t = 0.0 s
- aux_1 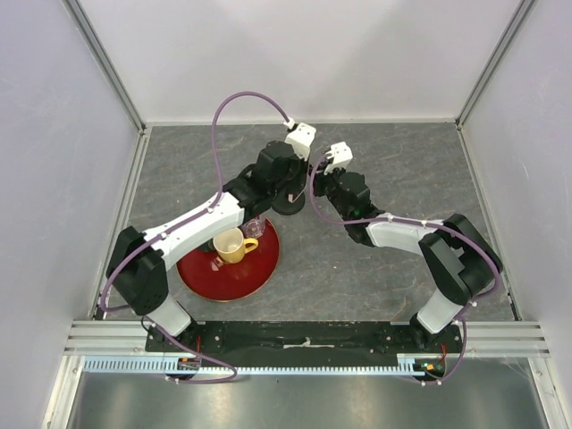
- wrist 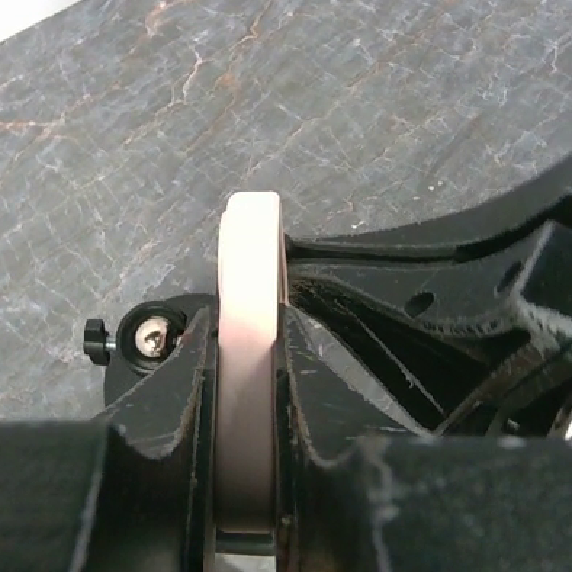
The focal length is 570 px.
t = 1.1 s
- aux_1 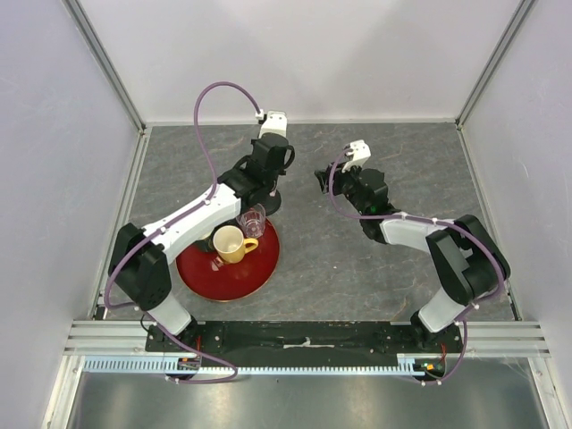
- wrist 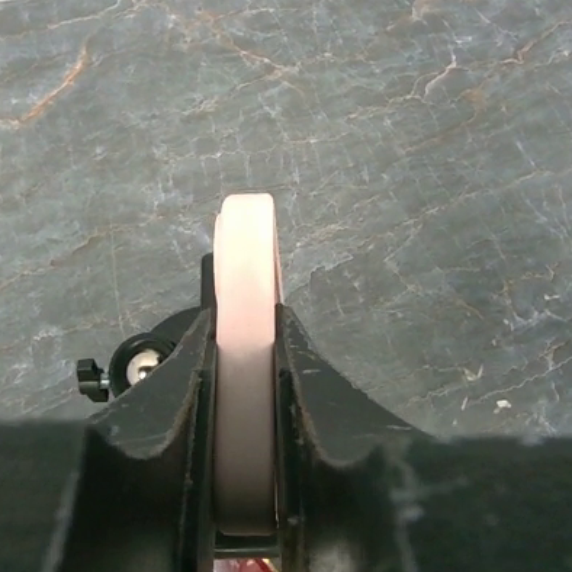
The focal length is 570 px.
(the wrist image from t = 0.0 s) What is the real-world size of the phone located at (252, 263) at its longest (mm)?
about 70mm

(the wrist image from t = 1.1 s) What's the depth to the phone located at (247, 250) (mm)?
about 123mm

